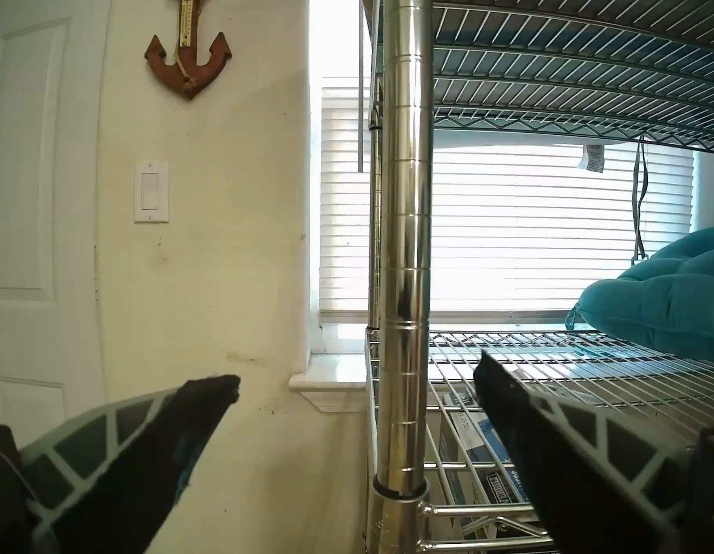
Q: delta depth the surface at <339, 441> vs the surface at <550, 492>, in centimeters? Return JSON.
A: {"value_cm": 63.3}
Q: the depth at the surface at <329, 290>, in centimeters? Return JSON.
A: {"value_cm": 76.3}
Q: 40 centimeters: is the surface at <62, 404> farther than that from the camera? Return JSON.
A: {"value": true}
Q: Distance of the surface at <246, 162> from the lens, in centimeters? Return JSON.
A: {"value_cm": 67.8}
